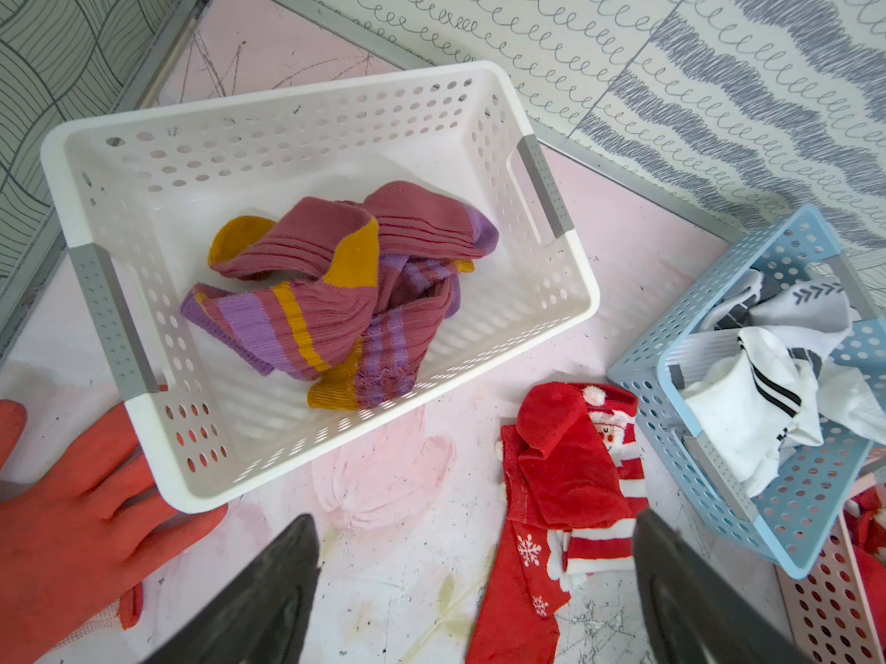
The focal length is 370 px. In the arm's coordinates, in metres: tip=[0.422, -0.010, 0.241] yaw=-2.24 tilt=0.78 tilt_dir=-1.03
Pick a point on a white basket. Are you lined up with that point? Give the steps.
White basket: at (323, 92)
Going straight down, the gripper lands at: (385, 461)
Error right in the picture ≈ -0.062 m
Error up in the picture ≈ 0.229 m
Picture right, in the arm's axes = (cos(yaw), sin(yaw)) = (cos(-2.24), sin(-2.24)) = (-0.620, -0.784)
Picture up, in the arm's axes = (-sin(yaw), cos(yaw)) = (0.784, -0.620)
Move = error right * picture right + error up * picture up = -0.062 * (-0.620, -0.784) + 0.229 * (0.784, -0.620) = (0.218, -0.093) m
Goal = tip + move = (0.422, -0.010) + (0.218, -0.093) = (0.640, -0.103) m
Length of the move = sqrt(0.218^2 + (-0.093)^2) = 0.237 m
Lined up (within 0.02 m)? 0.237 >= 0.02, so no
